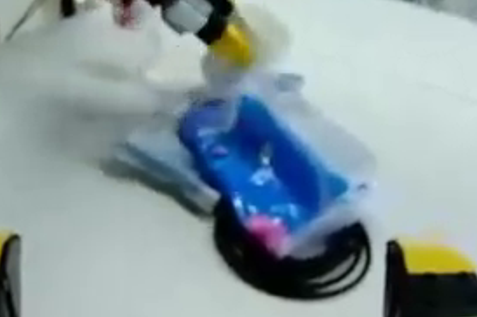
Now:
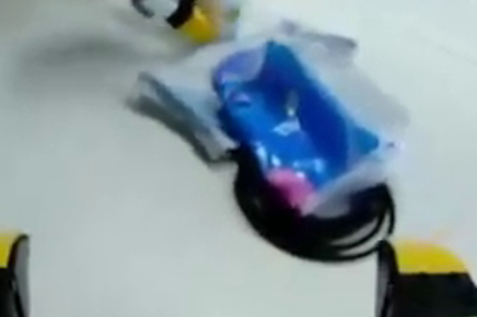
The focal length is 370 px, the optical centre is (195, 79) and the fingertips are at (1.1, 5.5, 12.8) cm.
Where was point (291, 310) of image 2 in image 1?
out of view
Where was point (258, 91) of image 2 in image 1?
[234, 143]
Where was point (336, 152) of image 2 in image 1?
[309, 197]
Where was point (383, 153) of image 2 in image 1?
[353, 195]
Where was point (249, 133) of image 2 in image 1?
[227, 183]
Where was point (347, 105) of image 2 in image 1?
[318, 152]
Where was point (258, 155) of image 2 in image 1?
[235, 205]
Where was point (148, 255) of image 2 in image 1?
[135, 302]
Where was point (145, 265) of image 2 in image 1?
[132, 311]
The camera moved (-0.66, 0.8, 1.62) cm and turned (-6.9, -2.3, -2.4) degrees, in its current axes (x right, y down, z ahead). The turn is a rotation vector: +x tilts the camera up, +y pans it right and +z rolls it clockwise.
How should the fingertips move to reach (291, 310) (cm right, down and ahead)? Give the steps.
Same point in image 1: out of view, so can't triangulate
Depth by eye ~ 16.7 cm
Right of the camera ~ 5.2 cm
Down from the camera ~ 12.5 cm
From the fingertips = (right, down, depth) - fingertips = (5.2, 12.5, 16.7) - (1.1, 5.5, 12.8) = (4.1, 7.0, 3.9) cm
If I closed now, would that point be between the fingertips? no
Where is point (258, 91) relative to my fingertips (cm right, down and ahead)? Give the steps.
Same point in image 1: (234, 143)
Lens distortion: small
Corrected for the turn = (234, 143) rotated by (6.9, 2.3, 2.4) degrees = (247, 100)
Parallax in x = 247 - 258 = -11 px
Pixels from centre = 247 - 195 = 52 px
Depth = (focal length * move right - pixels from centre * move ahead) / parallax = (370 * (-0.66) - 52 * 1.62) / (-11) = (-244.2 - 84.24) / (-11) = -328.44 / (-11) = 29.9 cm
Right of the camera = (x - centre x) * depth / focal length = (258 - 195) * 29.9 / 370 = 5.1 cm
Down from the camera = (y - centre y) * depth / focal length = (91 - 79) * 29.9 / 370 = 1.0 cm
From the fingertips = (right, down, depth) - fingertips = (5.1, 1.0, 29.9) - (1.1, 5.5, 12.8) = (4.0, -4.5, 17.1) cm
If I closed now, would that point be between the fingertips? no
